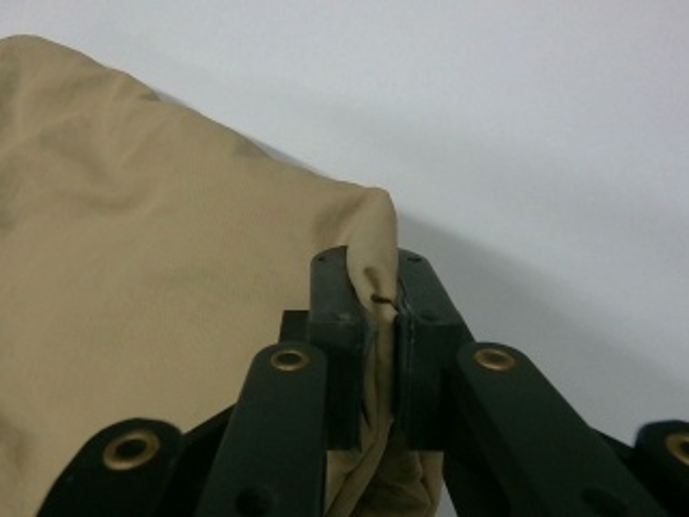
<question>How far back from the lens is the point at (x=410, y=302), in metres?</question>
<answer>0.082 metres</answer>
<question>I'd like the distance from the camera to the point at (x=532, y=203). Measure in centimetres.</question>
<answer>17.3 centimetres</answer>
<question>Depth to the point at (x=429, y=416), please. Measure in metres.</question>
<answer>0.079 metres</answer>
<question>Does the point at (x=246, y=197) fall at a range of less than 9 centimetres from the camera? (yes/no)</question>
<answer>no</answer>
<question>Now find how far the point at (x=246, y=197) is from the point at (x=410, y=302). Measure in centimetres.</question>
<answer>10.6 centimetres</answer>
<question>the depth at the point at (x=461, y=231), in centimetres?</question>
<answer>17.5 centimetres</answer>
